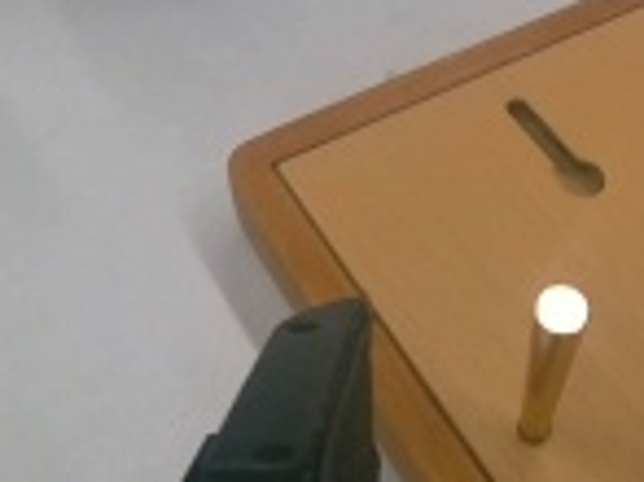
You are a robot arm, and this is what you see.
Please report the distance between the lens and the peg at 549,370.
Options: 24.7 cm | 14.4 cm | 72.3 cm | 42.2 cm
14.4 cm
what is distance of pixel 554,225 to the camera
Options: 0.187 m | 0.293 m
0.187 m
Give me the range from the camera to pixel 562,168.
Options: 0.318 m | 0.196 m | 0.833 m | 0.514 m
0.196 m
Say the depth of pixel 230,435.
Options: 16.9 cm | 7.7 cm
7.7 cm
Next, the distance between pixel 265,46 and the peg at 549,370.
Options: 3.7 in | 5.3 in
5.3 in
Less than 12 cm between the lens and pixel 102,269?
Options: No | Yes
No
